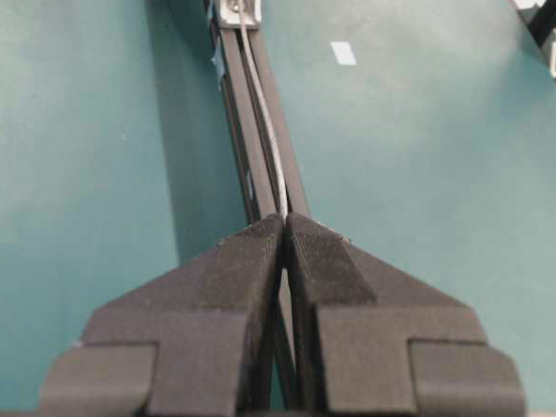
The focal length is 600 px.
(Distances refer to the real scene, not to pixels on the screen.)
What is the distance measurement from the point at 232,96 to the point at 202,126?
0.123ft

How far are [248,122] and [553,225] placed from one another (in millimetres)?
167

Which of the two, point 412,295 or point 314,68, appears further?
point 314,68

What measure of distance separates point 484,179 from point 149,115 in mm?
172

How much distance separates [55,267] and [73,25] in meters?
0.22

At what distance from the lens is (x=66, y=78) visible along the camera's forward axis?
28.6 centimetres

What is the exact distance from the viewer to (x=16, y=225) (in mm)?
240

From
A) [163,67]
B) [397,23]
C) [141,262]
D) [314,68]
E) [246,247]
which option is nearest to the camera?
[246,247]

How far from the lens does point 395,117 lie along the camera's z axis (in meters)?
0.32

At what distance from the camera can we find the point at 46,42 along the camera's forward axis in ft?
0.97

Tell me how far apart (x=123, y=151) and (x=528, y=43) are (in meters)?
0.27

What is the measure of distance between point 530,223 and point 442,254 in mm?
196

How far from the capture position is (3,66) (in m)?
0.28

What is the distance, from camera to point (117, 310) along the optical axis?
68 millimetres

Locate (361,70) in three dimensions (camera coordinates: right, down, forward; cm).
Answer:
(4.7, -7.7, 33.5)

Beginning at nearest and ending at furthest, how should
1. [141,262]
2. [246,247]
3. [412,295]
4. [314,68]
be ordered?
[412,295] → [246,247] → [141,262] → [314,68]

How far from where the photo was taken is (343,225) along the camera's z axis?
0.28m

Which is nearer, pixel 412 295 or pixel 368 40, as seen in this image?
pixel 412 295

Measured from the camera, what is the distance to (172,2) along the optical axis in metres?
0.33

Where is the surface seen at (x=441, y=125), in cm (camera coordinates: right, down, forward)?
(8.8, -4.5, 32.5)

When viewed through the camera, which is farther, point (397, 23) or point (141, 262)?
point (397, 23)

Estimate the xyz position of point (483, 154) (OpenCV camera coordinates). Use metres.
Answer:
(0.109, -0.028, 0.319)

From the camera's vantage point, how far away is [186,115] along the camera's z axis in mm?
290
